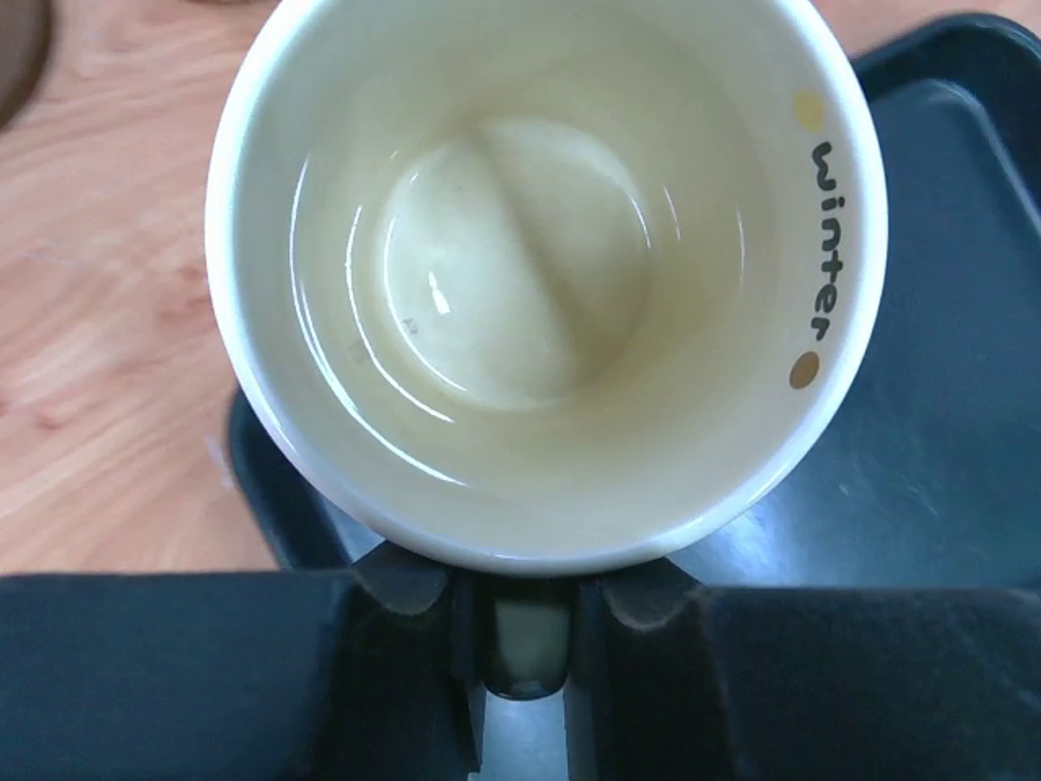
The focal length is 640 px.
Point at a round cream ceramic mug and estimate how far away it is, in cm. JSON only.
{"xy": [547, 253], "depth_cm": 13.8}
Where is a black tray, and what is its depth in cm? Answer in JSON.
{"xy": [916, 492], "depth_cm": 25.4}
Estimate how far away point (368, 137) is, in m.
0.102
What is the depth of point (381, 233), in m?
0.122
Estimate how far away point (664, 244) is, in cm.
13.1
